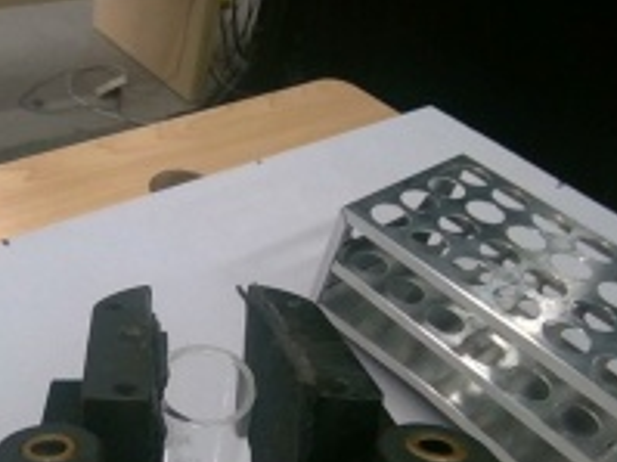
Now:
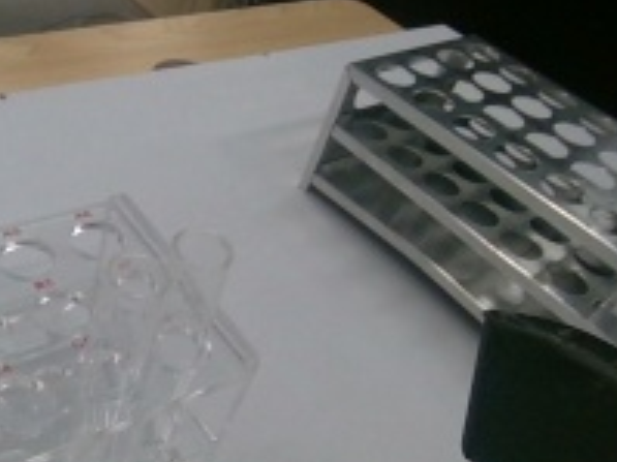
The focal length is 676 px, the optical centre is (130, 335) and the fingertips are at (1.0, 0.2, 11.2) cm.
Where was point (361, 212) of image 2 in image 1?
[365, 343]
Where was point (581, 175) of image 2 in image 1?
[580, 316]
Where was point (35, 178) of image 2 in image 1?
[45, 334]
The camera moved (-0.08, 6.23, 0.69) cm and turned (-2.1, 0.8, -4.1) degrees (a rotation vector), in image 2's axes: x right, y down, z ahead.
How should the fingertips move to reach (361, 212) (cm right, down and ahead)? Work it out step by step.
Same point in image 1: (365, 343)
Lens distortion: small
Corrected for the turn = (365, 343) rotated by (2.1, -0.8, 4.1) degrees = (354, 335)
Disparity in y = 335 − 212 = 123 px
Pixels from centre = 335 − 335 = 0 px
Depth = (focal length × move down − pixels from centre × move ahead) ÷ disparity = (676 × 6.23 − 0 × 0.69) ÷ 123 = (4211.48 − 0) ÷ 123 = 4211.48 ÷ 123 = 34.2 cm
Right of the camera = (x − centre x) × depth ÷ focal length = (361 − 130) × 34.2 ÷ 676 = 11.7 cm
Down from the camera = (y − centre y) × depth ÷ focal length = (212 − 335) × 34.2 ÷ 676 = -6.2 cm
From the fingertips = (right, down, depth) − fingertips = (11.7, -6.2, 34.2) − (1.0, 0.2, 11.2) = (10.7, -6.4, 23.0) cm
Would the fingertips close on that exact spot? no
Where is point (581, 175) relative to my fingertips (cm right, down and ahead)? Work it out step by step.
Same point in image 1: (580, 316)
Lens distortion: small
Corrected for the turn = (580, 316) rotated by (2.1, -0.8, 4.1) degrees = (568, 323)
Disparity in y = 323 − 175 = 148 px
Pixels from centre = 323 − 335 = -12 px
Depth = (focal length × move down − pixels from centre × move ahead) ÷ disparity = (676 × 6.23 − (-12) × 0.69) ÷ 148 = (4211.48 − (-8.28)) ÷ 148 = 4219.76 ÷ 148 = 28.5 cm
Right of the camera ≈ 19.3 cm
Down from the camera ≈ -6.8 cm
From the fingertips = (right, down, depth) − fingertips = (19.3, -6.8, 28.5) − (1.0, 0.2, 11.2) = (18.3, -7.0, 17.3) cm
Would the fingertips close on that exact spot? no
